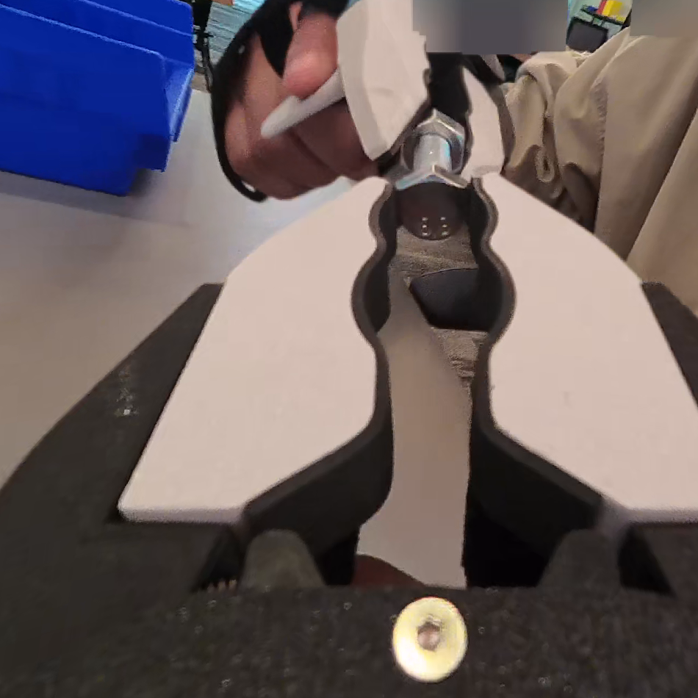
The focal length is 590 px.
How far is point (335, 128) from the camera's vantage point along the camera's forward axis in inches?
8.62

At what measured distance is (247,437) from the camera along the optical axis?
0.251 feet

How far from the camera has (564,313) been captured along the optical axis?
3.35 inches

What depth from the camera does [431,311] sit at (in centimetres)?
46.1

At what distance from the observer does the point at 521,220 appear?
0.339 feet

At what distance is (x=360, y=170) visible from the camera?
0.240 metres

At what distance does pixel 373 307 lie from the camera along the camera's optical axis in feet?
0.322

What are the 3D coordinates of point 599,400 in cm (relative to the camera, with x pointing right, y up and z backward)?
(3.2, -0.6, -7.4)

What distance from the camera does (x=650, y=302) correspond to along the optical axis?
85 mm

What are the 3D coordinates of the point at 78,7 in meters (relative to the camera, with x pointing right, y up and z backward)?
(-0.224, 0.292, -0.490)

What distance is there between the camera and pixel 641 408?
0.072 meters

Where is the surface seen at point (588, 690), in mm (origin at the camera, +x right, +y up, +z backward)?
(20, -26, -50)
